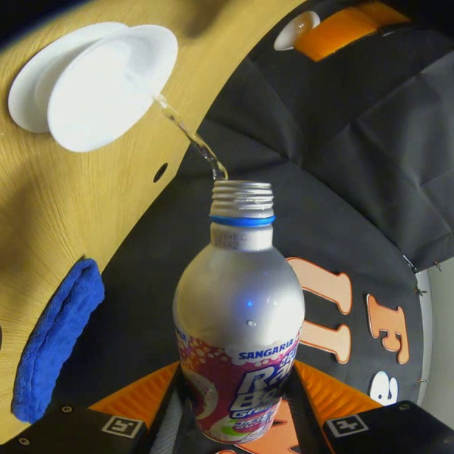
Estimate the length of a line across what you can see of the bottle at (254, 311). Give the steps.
Real size ≈ 5.0 cm
Endpoints: (173, 311), (304, 311)
Size in pixels = 304 - 173 = 131 px
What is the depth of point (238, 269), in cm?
8.2
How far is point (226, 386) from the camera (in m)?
0.09
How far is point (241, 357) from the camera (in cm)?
7.9
